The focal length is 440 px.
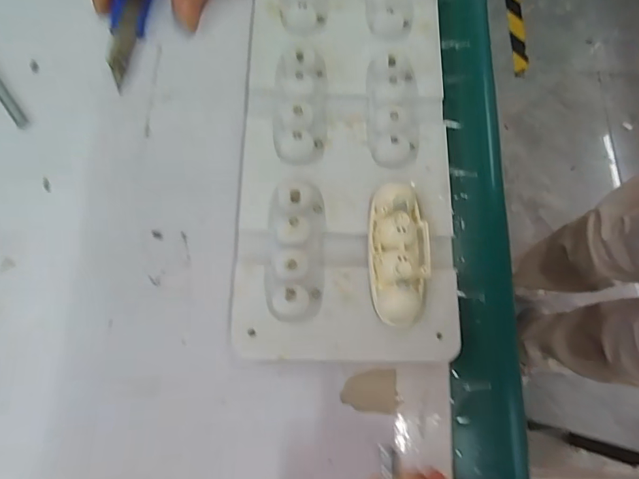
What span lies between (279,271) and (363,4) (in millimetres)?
156

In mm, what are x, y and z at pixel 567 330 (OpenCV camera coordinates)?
(477, 175, 844)

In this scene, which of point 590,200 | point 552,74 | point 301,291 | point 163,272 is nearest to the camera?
point 301,291

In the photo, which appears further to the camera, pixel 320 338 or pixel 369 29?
pixel 369 29

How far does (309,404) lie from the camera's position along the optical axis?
201mm

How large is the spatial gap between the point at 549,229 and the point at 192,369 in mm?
1092

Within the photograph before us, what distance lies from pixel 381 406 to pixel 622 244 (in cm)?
67.0

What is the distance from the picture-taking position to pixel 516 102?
1211 millimetres

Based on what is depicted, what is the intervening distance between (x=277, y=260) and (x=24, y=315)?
11.8cm

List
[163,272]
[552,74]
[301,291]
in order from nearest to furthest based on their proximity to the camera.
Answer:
[301,291], [163,272], [552,74]

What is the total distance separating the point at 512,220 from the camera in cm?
109.9

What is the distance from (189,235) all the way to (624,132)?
1370 millimetres

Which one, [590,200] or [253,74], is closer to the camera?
[253,74]

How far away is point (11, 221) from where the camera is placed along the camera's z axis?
216 mm

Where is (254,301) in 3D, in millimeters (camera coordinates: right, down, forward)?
(-28, 27, 194)

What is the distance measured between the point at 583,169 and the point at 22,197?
1279 millimetres

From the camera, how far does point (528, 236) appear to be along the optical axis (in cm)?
110.0

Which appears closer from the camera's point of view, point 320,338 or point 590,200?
point 320,338

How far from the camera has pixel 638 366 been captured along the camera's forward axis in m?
0.66

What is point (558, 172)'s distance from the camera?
3.780 feet

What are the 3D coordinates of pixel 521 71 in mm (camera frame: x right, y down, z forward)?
(569, -474, 1219)

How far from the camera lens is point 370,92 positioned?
22.3 cm

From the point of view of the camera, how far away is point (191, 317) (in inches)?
8.23
